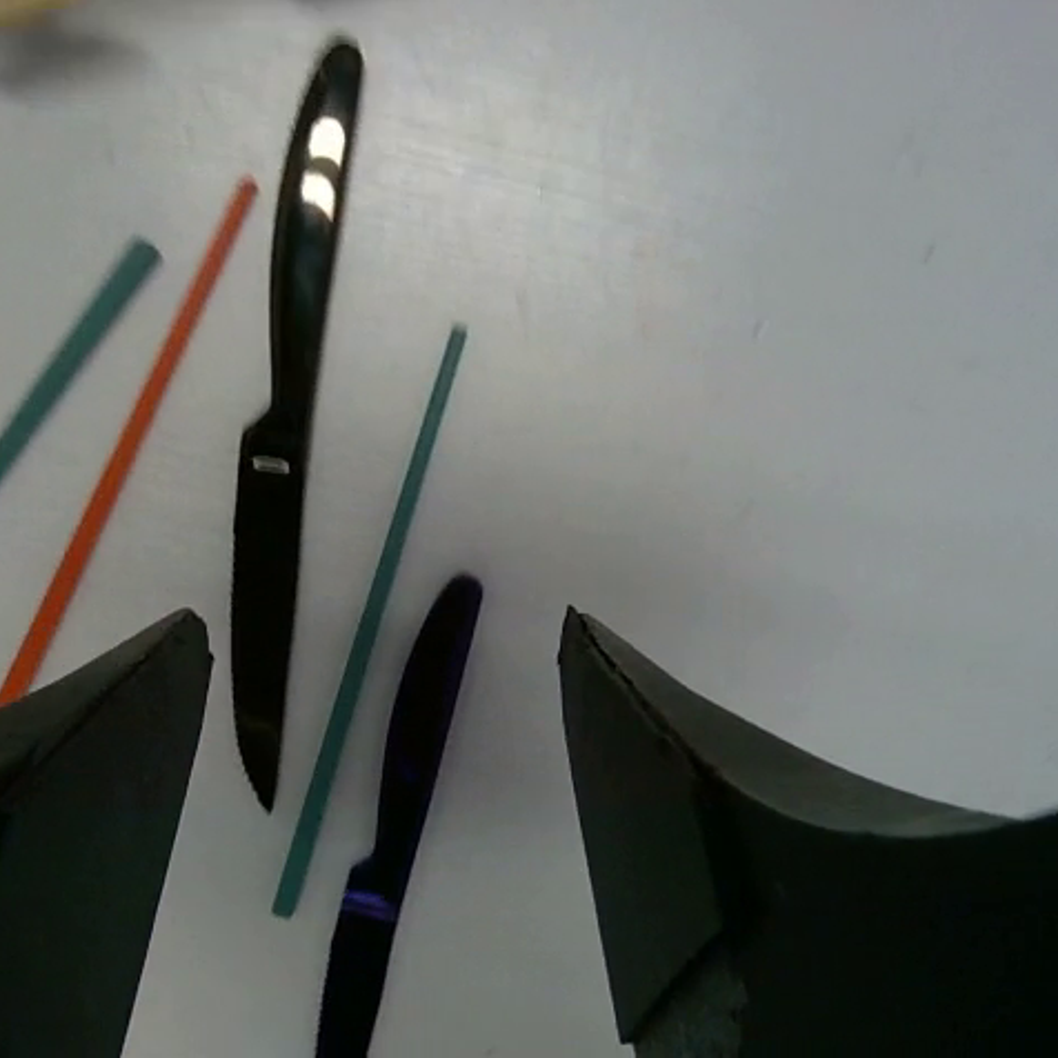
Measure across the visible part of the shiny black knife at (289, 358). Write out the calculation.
True span ≈ 20.0 cm
Edge pixels: (241, 757), (327, 49)
Apparent span = √((327 − 241)² + (757 − 49)²) = 713 px
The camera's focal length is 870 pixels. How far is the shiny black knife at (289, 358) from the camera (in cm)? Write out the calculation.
Distance = focal length × true span ÷ apparent span = 870 × 20.0 ÷ 713 = 24.4 cm
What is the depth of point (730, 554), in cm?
25.0
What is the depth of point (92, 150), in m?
0.23
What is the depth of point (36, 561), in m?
0.26
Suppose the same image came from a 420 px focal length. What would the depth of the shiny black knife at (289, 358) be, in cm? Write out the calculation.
Distance = focal length × true span ÷ apparent span = 420 × 20.0 ÷ 713 = 11.8 cm
